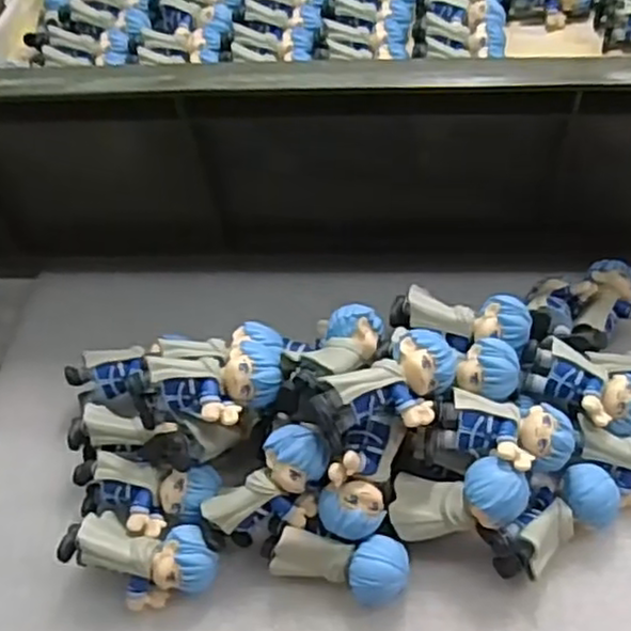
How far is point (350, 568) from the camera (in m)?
0.30
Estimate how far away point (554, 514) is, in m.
0.30
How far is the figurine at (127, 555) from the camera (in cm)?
31.4
